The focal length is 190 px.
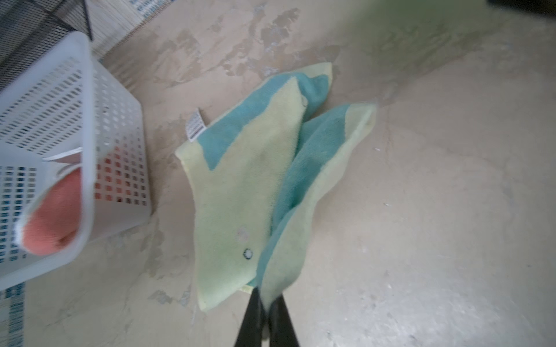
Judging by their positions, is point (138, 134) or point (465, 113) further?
point (138, 134)

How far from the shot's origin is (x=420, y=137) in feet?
0.625

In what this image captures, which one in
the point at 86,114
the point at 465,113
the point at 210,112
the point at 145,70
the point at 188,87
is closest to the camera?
the point at 465,113

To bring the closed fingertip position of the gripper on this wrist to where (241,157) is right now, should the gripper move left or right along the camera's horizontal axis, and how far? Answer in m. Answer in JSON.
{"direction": "left", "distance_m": 0.029}

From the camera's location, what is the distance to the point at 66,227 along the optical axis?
162 mm

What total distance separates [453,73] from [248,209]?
241mm

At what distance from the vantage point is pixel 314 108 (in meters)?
0.221

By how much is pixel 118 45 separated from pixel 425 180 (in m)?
0.578

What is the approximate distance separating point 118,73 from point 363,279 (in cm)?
51.2

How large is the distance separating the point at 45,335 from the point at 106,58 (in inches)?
19.10

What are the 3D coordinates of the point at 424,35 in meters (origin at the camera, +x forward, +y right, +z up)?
(0.206, 0.167, 0.132)

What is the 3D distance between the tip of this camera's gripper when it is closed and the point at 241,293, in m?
0.156

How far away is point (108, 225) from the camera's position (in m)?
0.215

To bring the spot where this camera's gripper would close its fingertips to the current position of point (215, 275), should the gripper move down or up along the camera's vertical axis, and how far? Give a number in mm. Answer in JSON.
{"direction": "down", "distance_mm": 51}

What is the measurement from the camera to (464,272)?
16.3 cm

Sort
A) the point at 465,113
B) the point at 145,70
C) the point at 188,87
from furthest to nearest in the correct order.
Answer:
the point at 145,70 → the point at 188,87 → the point at 465,113

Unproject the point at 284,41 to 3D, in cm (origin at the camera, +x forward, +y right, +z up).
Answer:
(26.4, 2.4, 16.0)

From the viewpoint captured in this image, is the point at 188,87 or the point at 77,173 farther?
the point at 188,87

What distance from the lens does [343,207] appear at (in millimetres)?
202

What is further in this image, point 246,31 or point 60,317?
point 60,317

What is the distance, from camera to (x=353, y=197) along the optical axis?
0.201m

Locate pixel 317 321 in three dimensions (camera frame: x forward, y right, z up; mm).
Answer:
(192, 50, -143)

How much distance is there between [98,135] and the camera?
0.223 metres

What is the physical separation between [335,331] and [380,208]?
11.9cm

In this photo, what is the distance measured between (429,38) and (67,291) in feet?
1.987

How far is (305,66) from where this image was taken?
0.810ft

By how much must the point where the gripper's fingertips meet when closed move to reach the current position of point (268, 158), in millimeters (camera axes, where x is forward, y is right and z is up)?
(114, 2, 61)
